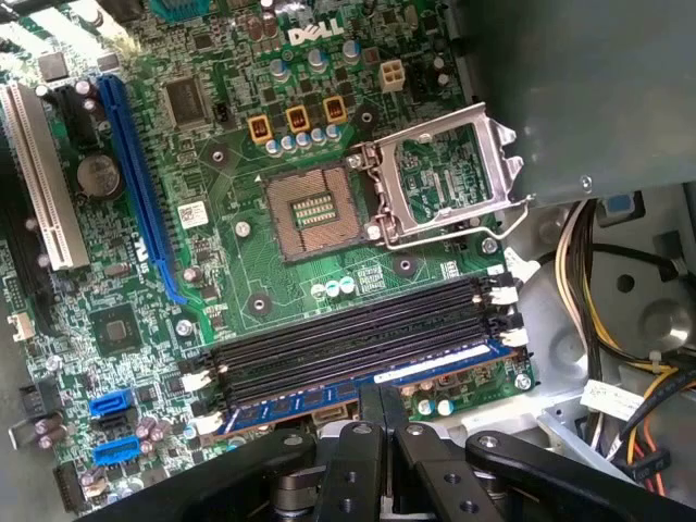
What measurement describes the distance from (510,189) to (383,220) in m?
0.060

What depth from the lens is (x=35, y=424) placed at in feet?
0.672

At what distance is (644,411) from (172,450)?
0.723 ft

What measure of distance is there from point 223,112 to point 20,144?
92mm

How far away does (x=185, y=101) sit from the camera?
8.10 inches

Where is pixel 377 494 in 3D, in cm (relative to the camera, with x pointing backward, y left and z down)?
(-8.5, -0.6, 4.5)

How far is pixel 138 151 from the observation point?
20.1 centimetres

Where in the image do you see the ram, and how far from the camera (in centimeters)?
(339, 393), 19.2 centimeters

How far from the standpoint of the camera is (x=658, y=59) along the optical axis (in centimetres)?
10.6

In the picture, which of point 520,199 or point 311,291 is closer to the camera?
point 520,199

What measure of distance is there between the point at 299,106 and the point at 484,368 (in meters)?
0.158

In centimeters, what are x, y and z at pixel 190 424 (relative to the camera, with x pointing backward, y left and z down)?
(-21.4, 7.9, 8.0)

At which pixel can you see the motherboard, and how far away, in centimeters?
[240,250], 21.1 centimeters

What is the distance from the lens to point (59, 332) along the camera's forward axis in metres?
0.210

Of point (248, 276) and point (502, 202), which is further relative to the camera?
point (248, 276)

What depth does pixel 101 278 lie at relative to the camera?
0.210 meters

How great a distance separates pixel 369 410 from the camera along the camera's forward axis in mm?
139

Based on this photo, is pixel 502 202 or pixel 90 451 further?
pixel 90 451

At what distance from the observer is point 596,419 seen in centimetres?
21.6
